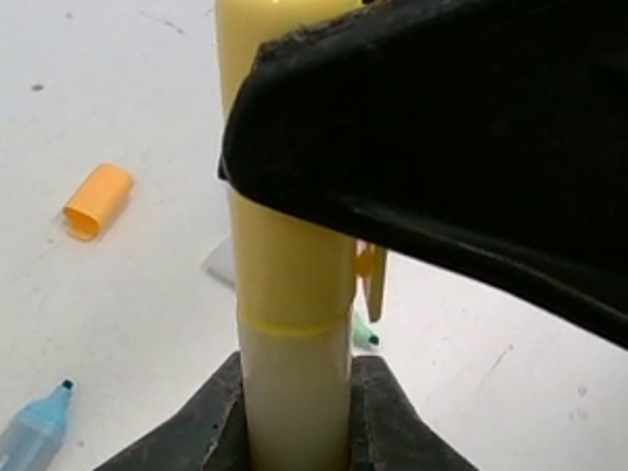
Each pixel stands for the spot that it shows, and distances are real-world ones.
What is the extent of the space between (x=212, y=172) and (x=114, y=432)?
0.179 meters

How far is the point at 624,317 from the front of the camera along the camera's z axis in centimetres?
8.1

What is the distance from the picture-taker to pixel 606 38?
0.069 meters

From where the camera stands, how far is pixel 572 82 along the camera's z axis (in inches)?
2.81

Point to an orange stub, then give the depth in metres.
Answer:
(97,199), 0.454 metres

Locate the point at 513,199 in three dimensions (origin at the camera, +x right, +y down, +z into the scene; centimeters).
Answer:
(1.9, -0.3, 7.8)

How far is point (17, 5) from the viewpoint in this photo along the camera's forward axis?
55.9 centimetres

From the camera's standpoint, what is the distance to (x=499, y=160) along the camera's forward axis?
76 millimetres

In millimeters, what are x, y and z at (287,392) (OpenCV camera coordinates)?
(-3, 20, 102)

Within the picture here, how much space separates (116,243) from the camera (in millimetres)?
459

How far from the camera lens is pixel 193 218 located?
0.482m

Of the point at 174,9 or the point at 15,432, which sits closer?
the point at 15,432

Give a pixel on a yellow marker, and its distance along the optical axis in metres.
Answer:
(292,252), 0.089 metres

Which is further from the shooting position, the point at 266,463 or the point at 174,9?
the point at 174,9

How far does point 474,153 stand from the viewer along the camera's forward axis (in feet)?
0.249

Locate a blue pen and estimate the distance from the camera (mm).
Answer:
(19,444), 366 mm

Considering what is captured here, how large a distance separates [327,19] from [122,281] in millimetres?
382

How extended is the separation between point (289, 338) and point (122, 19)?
52.0cm

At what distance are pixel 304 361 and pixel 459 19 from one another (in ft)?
0.152
